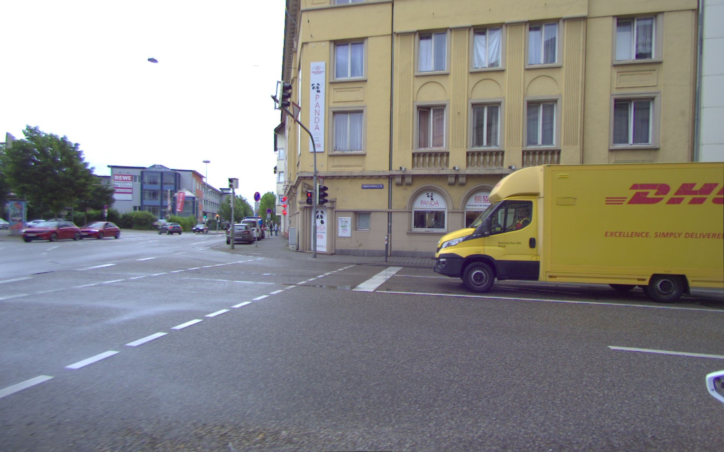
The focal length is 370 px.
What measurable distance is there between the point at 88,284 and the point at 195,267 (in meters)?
3.67

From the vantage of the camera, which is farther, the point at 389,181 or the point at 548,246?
the point at 389,181

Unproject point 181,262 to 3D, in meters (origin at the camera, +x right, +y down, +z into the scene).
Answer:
(-6.41, 1.14, 13.02)

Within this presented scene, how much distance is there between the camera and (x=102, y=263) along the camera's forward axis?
462 inches

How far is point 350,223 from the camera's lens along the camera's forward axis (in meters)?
17.5

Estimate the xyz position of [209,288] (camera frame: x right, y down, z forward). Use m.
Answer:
(-3.42, 1.27, 8.19)

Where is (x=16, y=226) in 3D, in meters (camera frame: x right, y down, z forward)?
(-31.77, -0.22, 33.90)

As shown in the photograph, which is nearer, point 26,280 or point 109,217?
point 26,280

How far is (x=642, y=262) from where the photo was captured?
776 cm

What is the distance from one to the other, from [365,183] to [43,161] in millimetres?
35899

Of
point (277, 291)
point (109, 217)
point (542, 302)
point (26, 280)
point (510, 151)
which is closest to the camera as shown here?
point (542, 302)

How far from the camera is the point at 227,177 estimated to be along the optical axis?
20.5m

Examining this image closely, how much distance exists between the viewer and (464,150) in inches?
634

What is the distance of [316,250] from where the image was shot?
18513 mm

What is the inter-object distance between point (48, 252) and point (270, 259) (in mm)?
8802

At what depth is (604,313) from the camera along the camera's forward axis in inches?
257

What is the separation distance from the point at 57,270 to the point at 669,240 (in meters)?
14.8

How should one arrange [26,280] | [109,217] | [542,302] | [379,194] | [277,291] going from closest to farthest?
[542,302] → [277,291] → [26,280] → [379,194] → [109,217]

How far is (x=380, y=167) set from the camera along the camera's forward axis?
17.0 metres

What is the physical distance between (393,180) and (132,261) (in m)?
10.6

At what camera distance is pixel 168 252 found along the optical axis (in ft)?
54.8

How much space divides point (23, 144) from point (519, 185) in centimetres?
4507
